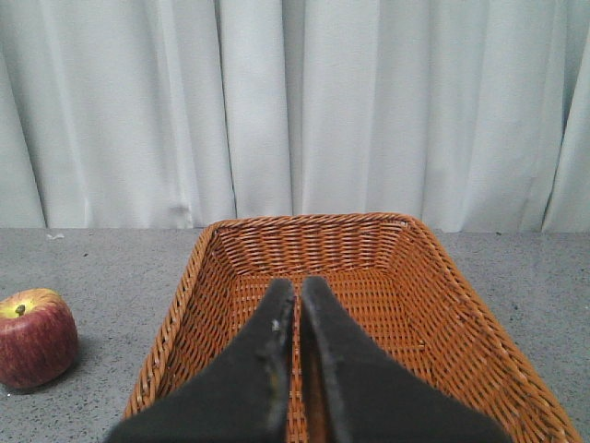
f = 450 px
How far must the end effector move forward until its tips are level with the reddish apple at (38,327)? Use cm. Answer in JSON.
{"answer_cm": 19.5}

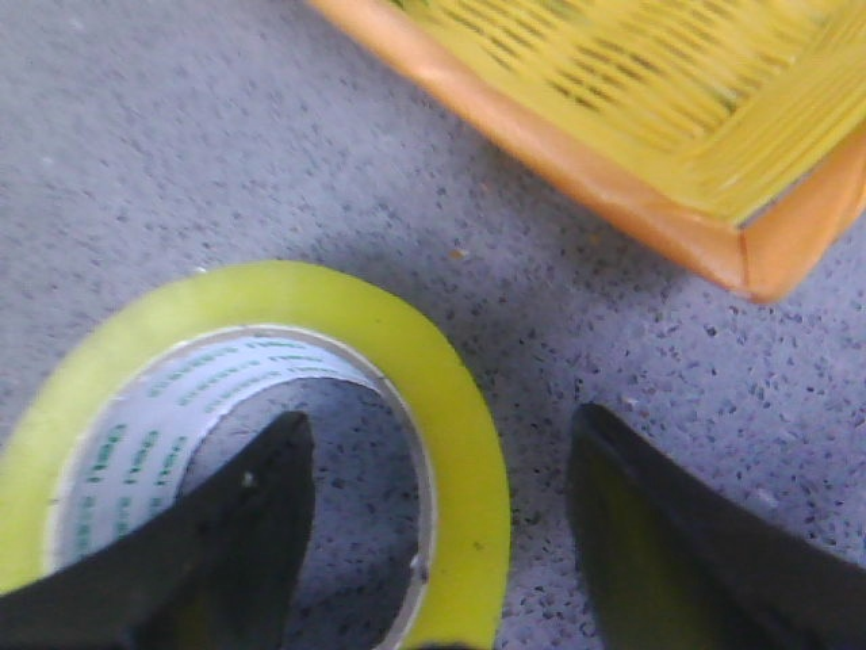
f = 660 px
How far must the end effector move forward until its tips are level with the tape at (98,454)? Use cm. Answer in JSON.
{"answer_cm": 3.0}

